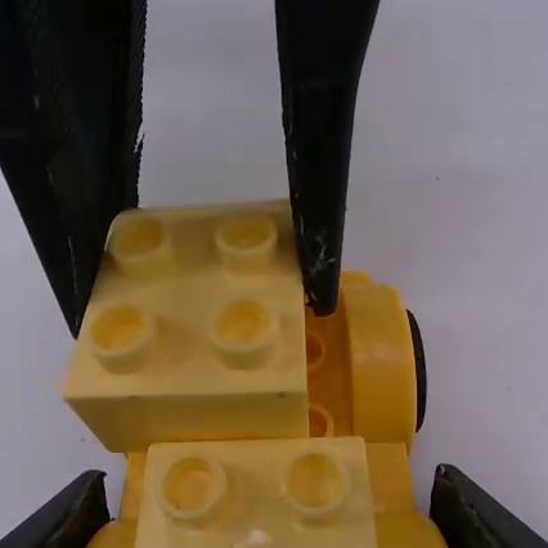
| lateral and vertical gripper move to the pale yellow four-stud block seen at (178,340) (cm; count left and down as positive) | 1.3, -3.9 |
